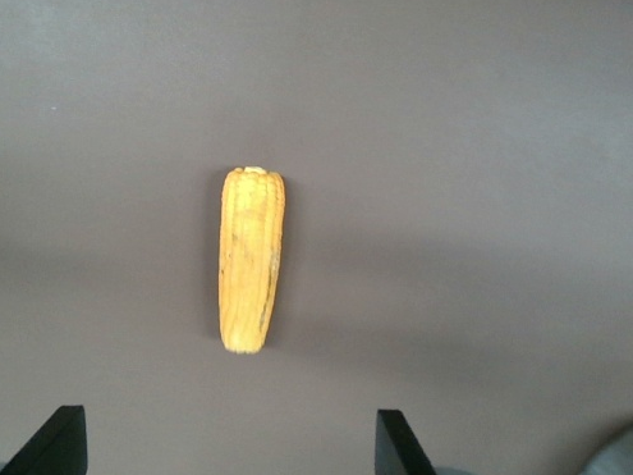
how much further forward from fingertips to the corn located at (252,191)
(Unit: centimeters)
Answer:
The corn located at (252,191) is 22.3 cm ahead.
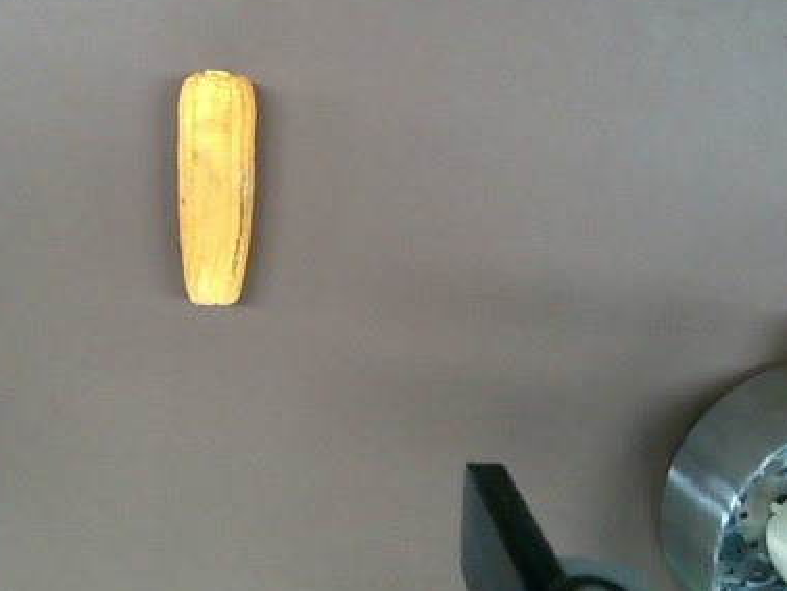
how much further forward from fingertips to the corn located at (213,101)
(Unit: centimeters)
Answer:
The corn located at (213,101) is 35.7 cm ahead.
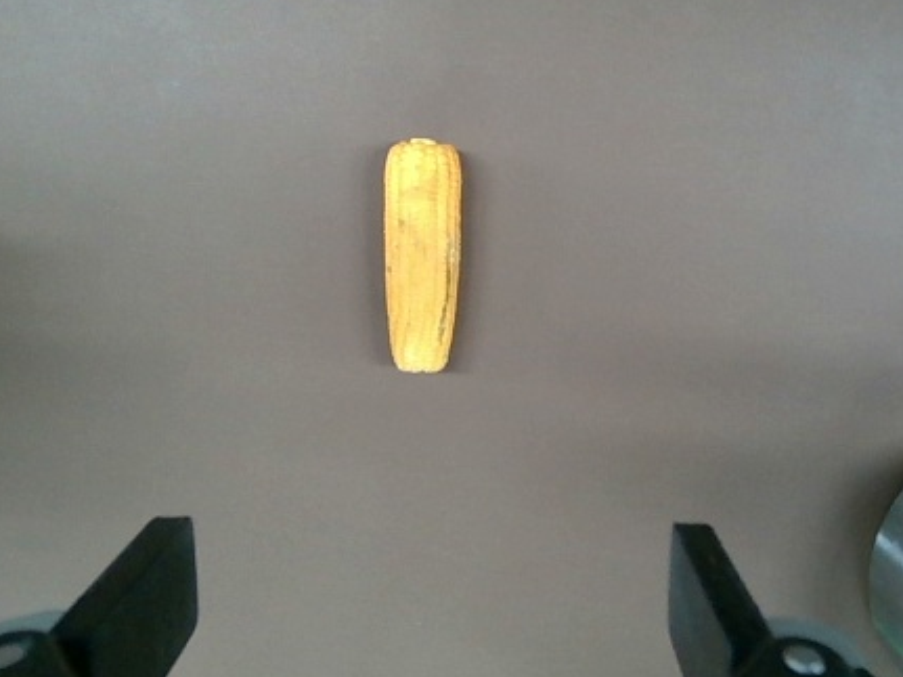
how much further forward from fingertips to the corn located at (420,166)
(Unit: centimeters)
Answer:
The corn located at (420,166) is 36.1 cm ahead.
